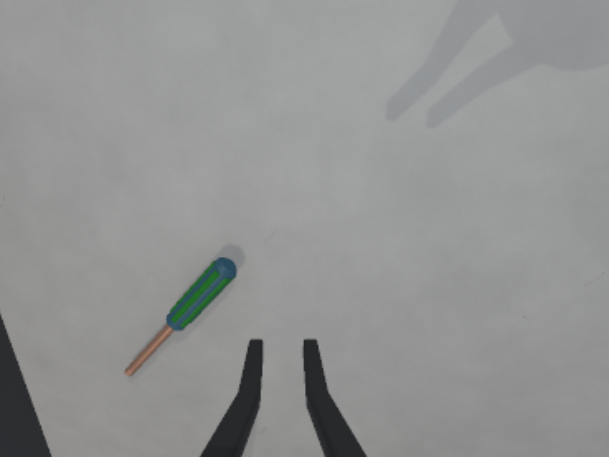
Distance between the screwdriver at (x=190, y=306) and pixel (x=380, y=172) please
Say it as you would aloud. sixteen centimetres
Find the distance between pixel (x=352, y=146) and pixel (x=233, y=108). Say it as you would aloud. seven centimetres
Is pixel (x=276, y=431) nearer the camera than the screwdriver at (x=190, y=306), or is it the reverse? the screwdriver at (x=190, y=306)
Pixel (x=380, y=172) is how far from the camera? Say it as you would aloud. twenty-three centimetres
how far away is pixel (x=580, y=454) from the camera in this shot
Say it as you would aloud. thirty-one centimetres
